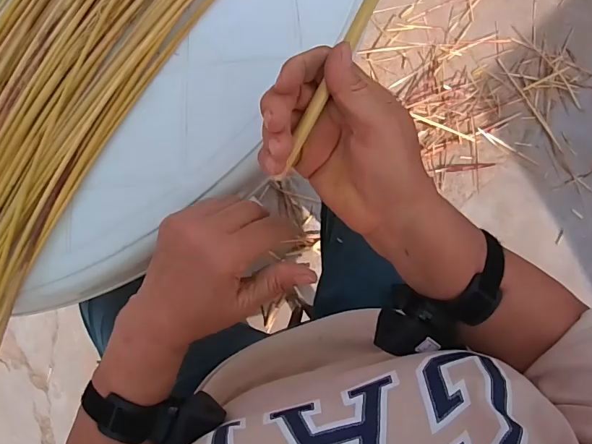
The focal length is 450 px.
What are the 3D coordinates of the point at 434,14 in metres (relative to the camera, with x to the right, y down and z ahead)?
(0.430, -0.612, 1.190)

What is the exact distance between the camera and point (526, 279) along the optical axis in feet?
0.960

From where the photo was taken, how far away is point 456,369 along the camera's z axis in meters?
0.251

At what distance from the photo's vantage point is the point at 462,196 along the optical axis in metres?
1.082

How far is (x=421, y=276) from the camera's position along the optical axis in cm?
28.7

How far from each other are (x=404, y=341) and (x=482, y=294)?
6.2cm

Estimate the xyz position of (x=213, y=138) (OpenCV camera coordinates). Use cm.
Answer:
(-6.5, -6.6, 34.5)

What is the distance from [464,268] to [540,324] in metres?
0.089

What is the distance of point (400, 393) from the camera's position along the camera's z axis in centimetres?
24.9

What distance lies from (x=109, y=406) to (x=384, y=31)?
1.161 m

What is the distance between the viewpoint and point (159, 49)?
34.9cm

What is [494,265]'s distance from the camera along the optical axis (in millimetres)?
286

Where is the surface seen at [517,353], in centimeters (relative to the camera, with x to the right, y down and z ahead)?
(16.7, 10.3, 29.7)

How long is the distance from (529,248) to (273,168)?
103.2 centimetres

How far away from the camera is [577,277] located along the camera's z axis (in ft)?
3.428

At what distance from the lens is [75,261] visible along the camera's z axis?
0.326m

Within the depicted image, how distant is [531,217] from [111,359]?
110.6cm
